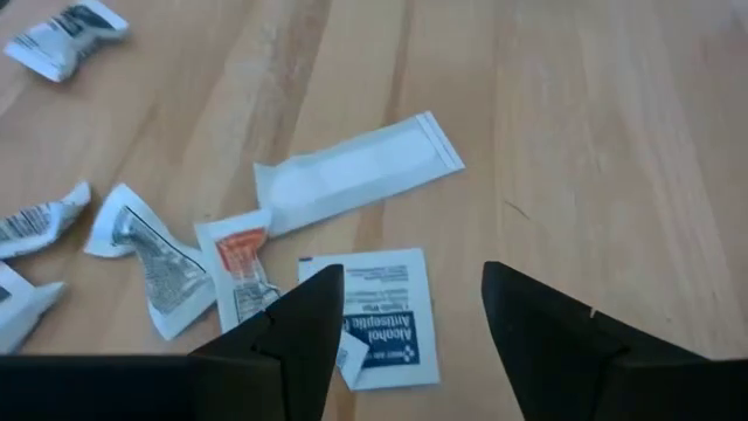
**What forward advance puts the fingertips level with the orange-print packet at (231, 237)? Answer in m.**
0.041

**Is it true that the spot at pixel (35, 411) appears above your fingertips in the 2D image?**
no

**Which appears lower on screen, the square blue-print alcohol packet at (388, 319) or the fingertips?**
the square blue-print alcohol packet at (388, 319)

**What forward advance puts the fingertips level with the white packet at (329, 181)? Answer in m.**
0.063

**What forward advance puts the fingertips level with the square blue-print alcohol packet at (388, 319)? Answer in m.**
0.020

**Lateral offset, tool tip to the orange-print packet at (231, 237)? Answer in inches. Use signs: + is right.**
-2.7

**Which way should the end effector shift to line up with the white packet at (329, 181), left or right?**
left

